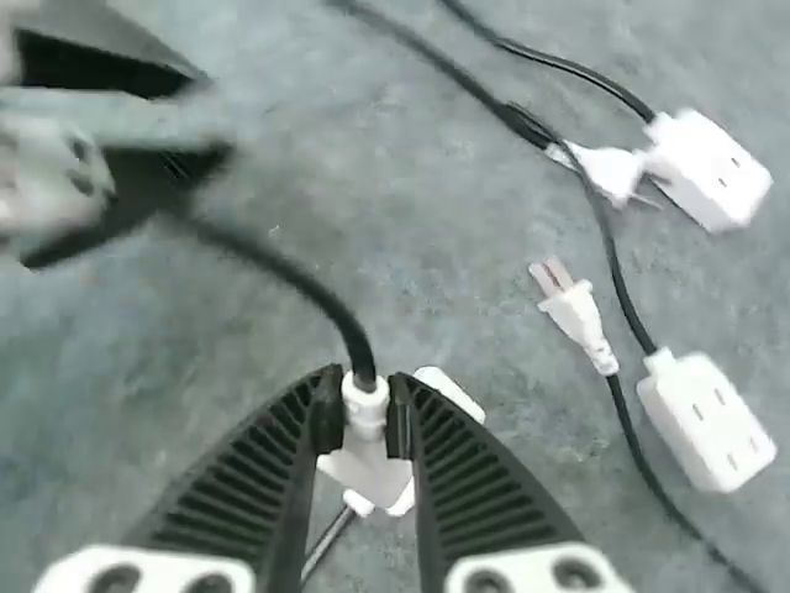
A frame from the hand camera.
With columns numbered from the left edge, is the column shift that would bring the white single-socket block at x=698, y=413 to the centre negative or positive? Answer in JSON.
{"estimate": "negative"}
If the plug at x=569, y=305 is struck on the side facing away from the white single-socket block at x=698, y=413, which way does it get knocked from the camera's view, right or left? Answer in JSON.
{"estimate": "right"}
